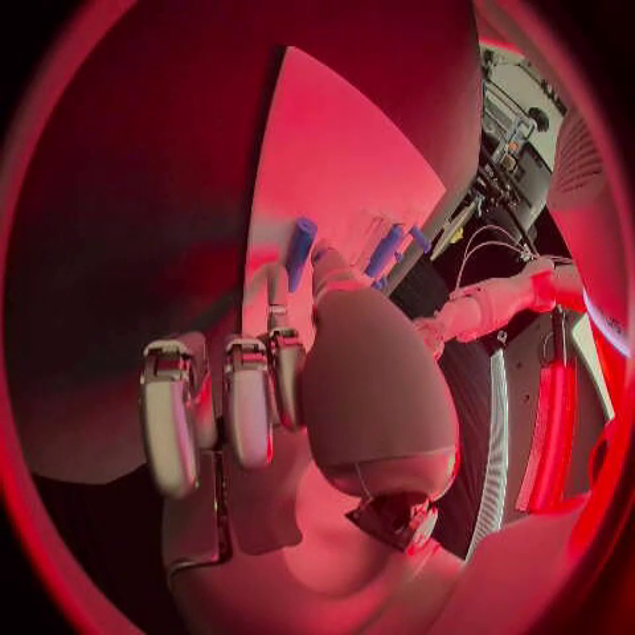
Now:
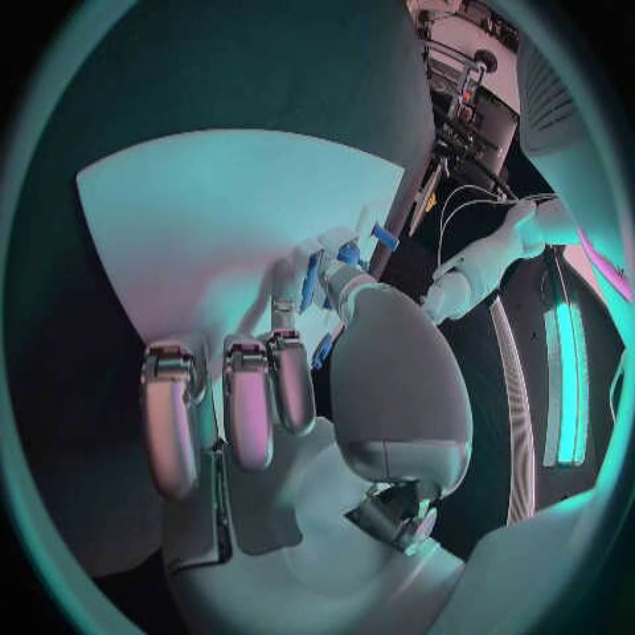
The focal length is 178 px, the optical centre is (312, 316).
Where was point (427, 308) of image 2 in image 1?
[440, 321]
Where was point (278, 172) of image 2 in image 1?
[375, 138]
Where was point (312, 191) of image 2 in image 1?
[387, 166]
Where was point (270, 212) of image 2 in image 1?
[361, 163]
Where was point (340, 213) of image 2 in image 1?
[395, 197]
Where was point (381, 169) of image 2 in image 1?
[430, 178]
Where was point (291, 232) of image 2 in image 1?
[365, 188]
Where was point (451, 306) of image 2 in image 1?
[461, 326]
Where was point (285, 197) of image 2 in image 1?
[372, 159]
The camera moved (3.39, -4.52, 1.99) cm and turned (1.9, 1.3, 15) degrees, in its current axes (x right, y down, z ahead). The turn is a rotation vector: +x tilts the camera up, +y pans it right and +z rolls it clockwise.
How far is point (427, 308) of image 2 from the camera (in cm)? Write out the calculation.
Same point in image 1: (440, 321)
Lens distortion: too large to triangulate
Depth ≈ 35.2 cm
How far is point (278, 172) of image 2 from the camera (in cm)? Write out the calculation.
Same point in image 1: (375, 138)
Lens distortion: too large to triangulate
Depth ≈ 8.3 cm
